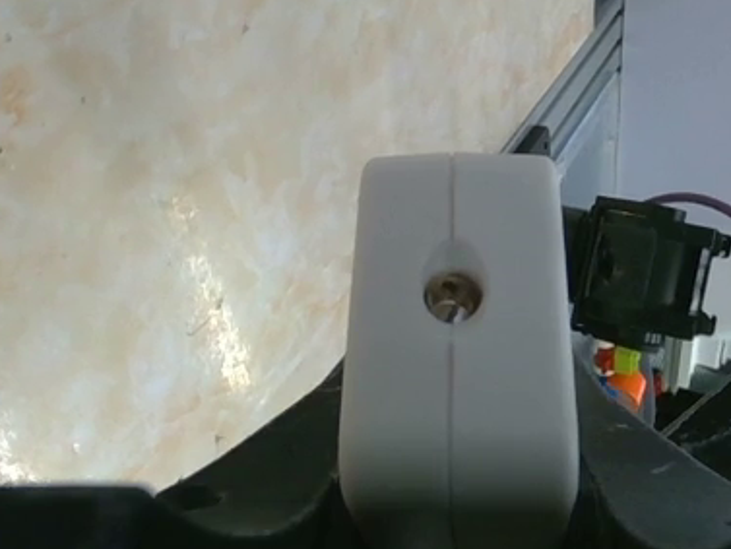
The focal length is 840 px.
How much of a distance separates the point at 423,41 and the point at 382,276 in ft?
1.22

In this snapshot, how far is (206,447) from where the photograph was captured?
1.153ft

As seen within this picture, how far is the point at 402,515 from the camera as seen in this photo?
7.8cm

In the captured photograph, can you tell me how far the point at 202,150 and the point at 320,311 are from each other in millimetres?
124

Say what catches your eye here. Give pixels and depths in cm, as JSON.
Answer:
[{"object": "white remote control", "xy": [456, 354], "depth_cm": 7.8}]

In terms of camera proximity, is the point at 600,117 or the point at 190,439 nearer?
the point at 190,439

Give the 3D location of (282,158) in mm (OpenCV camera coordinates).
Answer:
(-33, -48, 349)

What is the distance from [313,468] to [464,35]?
16.52 inches

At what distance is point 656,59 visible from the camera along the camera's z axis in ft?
2.45

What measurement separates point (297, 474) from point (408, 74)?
0.36 metres

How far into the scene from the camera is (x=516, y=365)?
0.254ft

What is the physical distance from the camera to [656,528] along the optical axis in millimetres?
63

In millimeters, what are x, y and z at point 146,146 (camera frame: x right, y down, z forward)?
(-70, -42, 281)

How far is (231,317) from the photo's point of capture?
1.134ft

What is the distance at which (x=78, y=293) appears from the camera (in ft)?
0.90

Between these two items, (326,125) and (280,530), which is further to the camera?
(326,125)

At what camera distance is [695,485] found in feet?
0.25

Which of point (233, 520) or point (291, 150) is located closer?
point (233, 520)
